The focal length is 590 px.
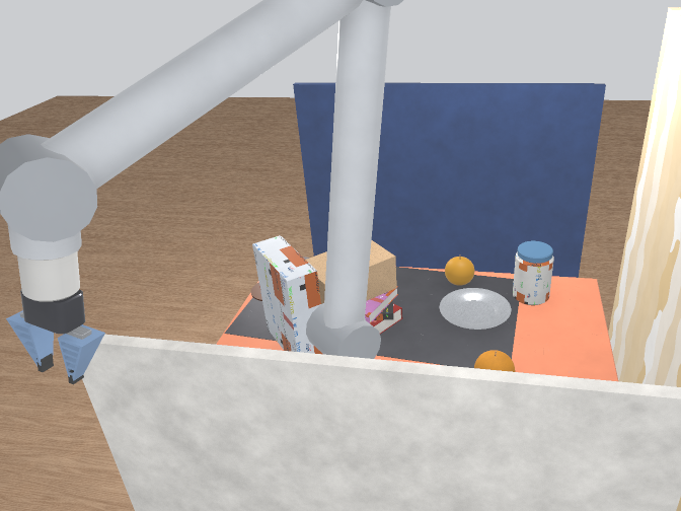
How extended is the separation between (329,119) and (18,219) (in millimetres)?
1187

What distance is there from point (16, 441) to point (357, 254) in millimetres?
1898

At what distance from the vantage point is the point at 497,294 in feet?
4.36

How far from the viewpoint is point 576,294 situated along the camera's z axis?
1327mm

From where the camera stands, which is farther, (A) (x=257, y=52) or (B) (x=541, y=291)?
(B) (x=541, y=291)

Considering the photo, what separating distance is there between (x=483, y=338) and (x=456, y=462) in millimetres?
458

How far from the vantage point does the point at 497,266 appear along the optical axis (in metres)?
1.81

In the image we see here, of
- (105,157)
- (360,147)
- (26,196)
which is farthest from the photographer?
(360,147)

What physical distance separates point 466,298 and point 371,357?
1.370ft

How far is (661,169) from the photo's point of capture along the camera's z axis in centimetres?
105.6

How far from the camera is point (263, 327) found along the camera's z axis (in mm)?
1320

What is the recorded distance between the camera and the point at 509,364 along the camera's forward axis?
3.481 feet

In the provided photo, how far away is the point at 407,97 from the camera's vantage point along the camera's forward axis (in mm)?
1616

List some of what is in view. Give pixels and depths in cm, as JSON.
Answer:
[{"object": "box", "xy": [287, 293], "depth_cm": 109.6}, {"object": "jar", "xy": [533, 273], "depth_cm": 125.6}, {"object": "plate", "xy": [475, 308], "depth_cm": 130.6}]

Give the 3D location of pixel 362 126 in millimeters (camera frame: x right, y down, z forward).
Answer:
(31, -180, 828)

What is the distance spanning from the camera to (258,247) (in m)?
1.19

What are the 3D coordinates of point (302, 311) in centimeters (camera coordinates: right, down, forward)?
(-7.0, 10.6, 112.3)

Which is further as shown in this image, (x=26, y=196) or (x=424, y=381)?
(x=424, y=381)
